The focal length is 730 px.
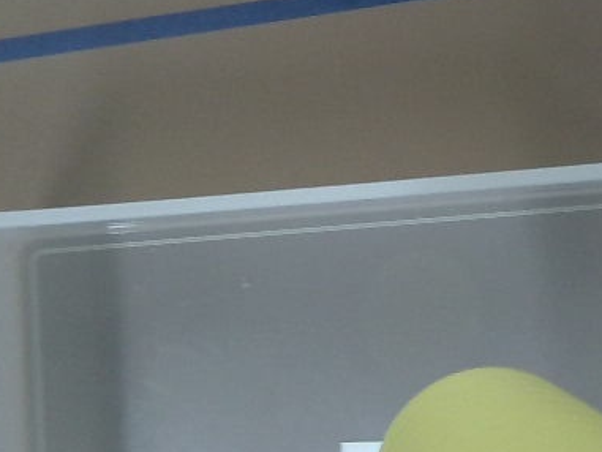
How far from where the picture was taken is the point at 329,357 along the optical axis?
1.017 feet

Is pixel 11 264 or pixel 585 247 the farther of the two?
pixel 11 264

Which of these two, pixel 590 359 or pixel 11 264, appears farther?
pixel 11 264

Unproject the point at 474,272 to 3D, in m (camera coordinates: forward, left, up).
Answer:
(0.303, -0.072, -0.019)

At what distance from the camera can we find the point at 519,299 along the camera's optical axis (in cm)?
30.1

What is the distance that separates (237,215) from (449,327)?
100mm

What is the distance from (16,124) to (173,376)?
12.7 centimetres

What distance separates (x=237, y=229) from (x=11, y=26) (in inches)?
5.19

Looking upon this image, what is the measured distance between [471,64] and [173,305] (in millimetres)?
161

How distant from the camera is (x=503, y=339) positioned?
30.3 cm

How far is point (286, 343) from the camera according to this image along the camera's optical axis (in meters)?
0.311

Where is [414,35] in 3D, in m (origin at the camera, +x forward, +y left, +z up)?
(0.302, -0.048, 0.080)

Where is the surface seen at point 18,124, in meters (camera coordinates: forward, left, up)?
(0.319, 0.121, 0.044)

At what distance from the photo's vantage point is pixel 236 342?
31.3 centimetres

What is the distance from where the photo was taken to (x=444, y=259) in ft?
0.996

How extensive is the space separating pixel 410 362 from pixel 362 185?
76 millimetres

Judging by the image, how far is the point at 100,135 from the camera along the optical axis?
1.035 feet

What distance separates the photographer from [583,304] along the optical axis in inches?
11.77

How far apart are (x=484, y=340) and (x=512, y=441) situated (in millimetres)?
143

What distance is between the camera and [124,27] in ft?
1.025
